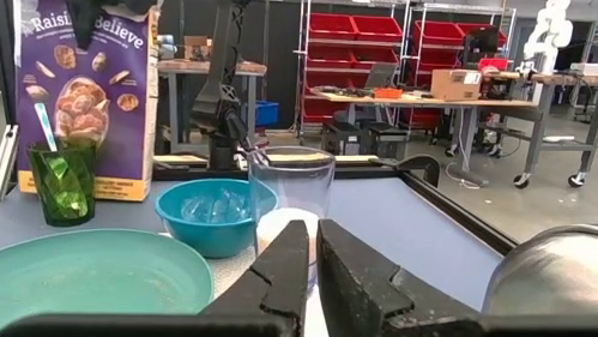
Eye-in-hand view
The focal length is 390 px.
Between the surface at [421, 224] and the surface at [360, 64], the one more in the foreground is the surface at [421, 224].
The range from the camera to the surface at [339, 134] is 118.2 inches.
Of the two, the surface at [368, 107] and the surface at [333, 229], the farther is the surface at [368, 107].
